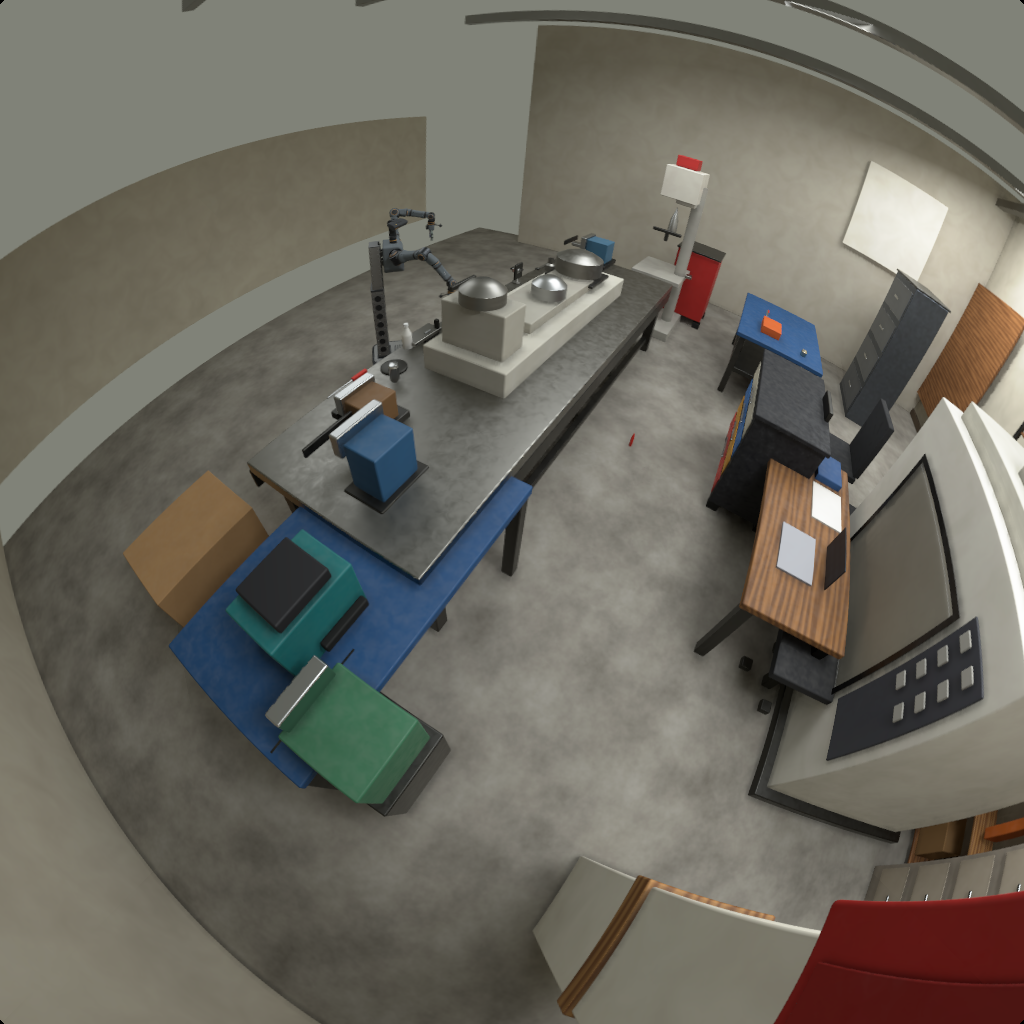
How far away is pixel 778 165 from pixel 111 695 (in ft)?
29.623

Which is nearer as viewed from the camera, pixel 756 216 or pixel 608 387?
pixel 608 387

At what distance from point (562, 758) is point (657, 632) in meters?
0.986

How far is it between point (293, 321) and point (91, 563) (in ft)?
12.269

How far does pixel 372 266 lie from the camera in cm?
303.9

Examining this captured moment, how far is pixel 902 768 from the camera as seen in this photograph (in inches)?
42.96

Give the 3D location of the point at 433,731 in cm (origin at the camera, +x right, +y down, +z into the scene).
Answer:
(-32.4, 90.6, 161.9)

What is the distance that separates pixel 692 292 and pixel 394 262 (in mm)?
3955

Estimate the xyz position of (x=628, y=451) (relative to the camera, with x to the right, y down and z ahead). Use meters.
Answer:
(0.979, -0.509, 3.542)

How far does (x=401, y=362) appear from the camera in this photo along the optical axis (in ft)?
8.652

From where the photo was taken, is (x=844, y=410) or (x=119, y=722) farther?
(x=844, y=410)

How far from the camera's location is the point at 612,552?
9.523 feet

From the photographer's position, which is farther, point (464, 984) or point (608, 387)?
point (608, 387)

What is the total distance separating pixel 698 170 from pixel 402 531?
490.8cm

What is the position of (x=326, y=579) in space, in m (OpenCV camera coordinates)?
(-0.638, 0.232, 1.390)

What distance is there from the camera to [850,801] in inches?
59.17

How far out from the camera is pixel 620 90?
4.110m

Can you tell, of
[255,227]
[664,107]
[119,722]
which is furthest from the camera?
[255,227]

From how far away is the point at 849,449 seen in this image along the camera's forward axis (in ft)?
10.144

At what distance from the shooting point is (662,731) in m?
2.158

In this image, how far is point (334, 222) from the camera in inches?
237.94

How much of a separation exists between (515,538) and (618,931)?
6.331 ft

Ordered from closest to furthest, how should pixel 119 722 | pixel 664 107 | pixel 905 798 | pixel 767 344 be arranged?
pixel 905 798 → pixel 119 722 → pixel 767 344 → pixel 664 107
